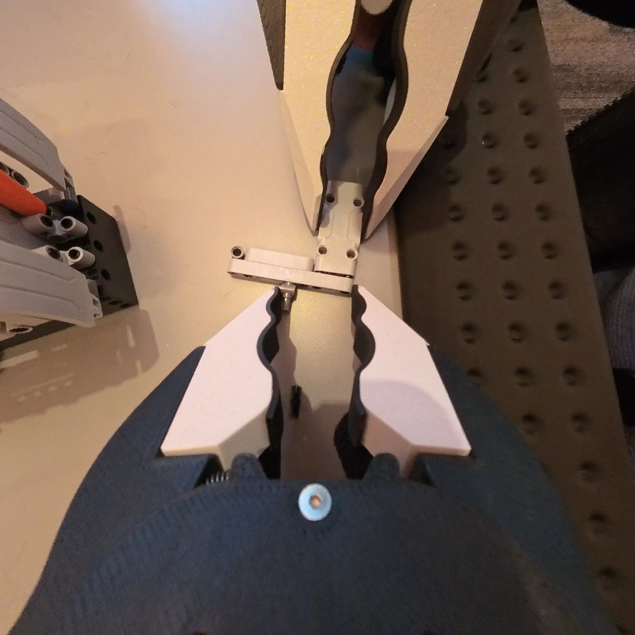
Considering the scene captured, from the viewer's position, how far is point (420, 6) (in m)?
0.093

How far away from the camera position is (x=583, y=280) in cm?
13.7

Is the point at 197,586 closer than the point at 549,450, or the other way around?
the point at 197,586

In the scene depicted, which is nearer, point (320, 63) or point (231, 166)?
point (320, 63)

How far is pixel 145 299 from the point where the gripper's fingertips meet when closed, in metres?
0.100

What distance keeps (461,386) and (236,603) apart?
0.069 m

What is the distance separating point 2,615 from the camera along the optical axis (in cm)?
12.8

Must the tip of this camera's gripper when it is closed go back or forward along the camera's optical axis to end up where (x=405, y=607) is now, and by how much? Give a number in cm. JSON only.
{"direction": "back", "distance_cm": 11.4}

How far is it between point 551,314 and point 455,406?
10.5 centimetres

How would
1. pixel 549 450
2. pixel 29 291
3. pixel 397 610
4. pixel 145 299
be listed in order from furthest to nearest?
1. pixel 145 299
2. pixel 549 450
3. pixel 29 291
4. pixel 397 610

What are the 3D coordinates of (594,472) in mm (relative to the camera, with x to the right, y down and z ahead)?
(127, 71, 122)

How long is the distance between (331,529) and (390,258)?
141 millimetres

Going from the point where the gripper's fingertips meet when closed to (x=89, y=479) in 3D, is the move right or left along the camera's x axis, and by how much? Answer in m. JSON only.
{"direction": "left", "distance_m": 0.048}

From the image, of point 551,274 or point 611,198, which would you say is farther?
point 611,198

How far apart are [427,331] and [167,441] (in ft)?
0.396

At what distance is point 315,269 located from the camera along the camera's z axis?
0.151 metres

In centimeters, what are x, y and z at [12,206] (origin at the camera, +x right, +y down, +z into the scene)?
(-12.9, -4.7, 11.3)

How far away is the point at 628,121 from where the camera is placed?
0.485 ft

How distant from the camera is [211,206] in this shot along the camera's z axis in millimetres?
163

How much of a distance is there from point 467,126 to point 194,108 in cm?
16.8

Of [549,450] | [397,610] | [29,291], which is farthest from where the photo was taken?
[549,450]

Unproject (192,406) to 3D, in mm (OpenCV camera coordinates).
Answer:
(-33, 24, 72)

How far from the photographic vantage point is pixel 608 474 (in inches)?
4.80

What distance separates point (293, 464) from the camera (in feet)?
0.462

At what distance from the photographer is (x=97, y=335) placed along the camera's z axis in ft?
0.491

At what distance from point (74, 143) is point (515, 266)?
0.886ft

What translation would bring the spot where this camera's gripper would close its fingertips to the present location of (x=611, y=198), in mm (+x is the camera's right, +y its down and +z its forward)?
(188, -61, 19)
